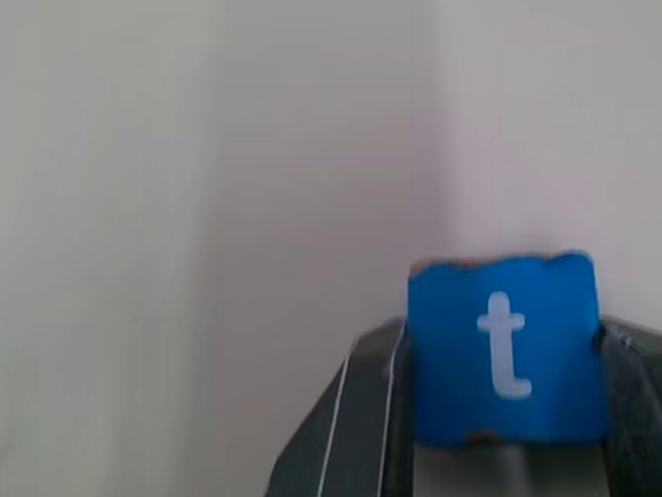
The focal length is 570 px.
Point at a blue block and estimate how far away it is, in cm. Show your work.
Location: (504, 348)
Opposite edges: (498, 260), (512, 439)
Apparent size = sqrt((512 - 498)^2 + (439 - 260)^2) = 180 px
Actual size: about 3.0 cm
Distance from the camera = focal length * actual size / apparent size = 570 * 3.0 / 180 = 9.5 cm
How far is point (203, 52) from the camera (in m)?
0.130
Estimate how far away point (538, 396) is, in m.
0.092
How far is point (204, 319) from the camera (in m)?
0.111
